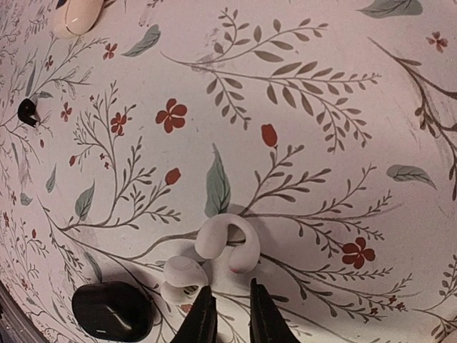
(1) If the glossy black oval case at column 111, row 311 were pushed sideways toward the image's middle, would it go right or left?
Solution: Right
(2) To hide the glossy black oval case at column 111, row 311, which half of the photo should you cover, the left or right?
Solution: Left
